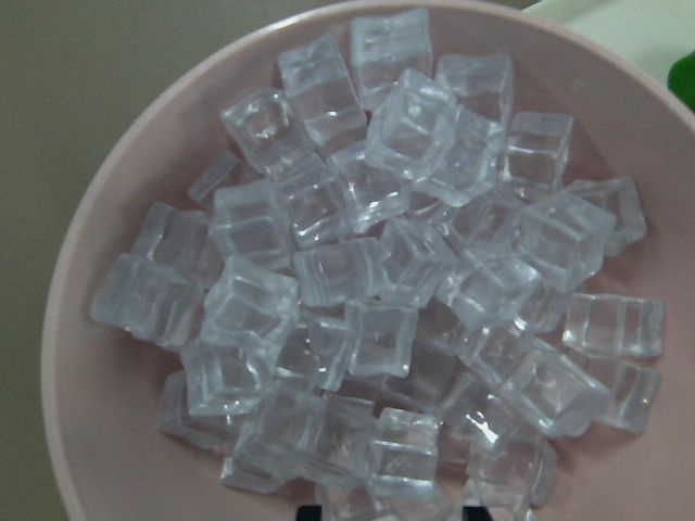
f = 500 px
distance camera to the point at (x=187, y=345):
0.161 meters
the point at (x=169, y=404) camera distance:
0.174 meters
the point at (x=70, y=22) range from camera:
0.274 meters
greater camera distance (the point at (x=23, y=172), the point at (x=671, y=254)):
the point at (x=23, y=172)
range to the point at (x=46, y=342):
0.136 meters
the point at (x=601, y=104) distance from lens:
0.158 meters
